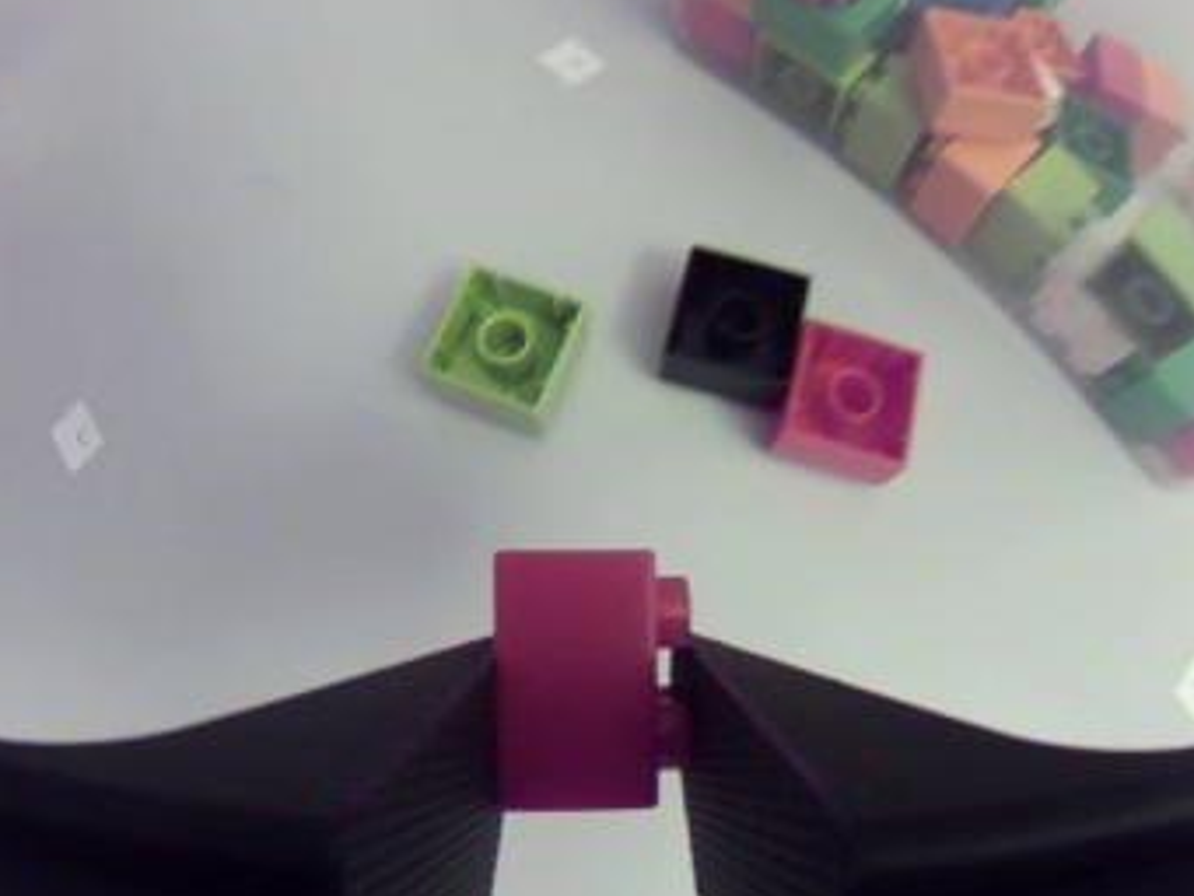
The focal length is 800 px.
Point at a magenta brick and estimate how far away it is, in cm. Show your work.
Pixel: (852, 397)
Edge pixels: (787, 387), (912, 422)
Span in the image = √((912 - 787)² + (422 - 387)²) = 130 px
Physical span ≈ 3.3 cm
Depth = focal length × physical span / span in the image = 800 × 3.3 / 130 = 20.3 cm
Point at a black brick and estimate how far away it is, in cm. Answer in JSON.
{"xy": [737, 316], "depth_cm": 20.0}
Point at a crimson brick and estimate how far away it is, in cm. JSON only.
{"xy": [575, 666], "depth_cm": 9.0}
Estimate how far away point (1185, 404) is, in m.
0.172
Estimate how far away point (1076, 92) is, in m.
0.137
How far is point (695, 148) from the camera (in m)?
0.233
